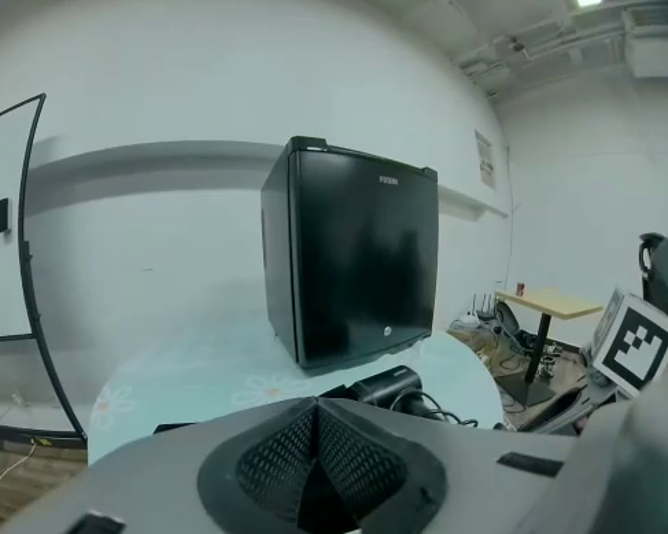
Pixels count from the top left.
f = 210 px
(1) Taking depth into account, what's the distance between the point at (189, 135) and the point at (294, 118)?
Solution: ~44.9 centimetres
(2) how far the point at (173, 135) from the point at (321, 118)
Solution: ~65.3 centimetres
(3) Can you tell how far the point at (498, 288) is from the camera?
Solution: ~226.0 centimetres
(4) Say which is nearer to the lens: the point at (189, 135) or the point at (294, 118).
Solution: the point at (189, 135)
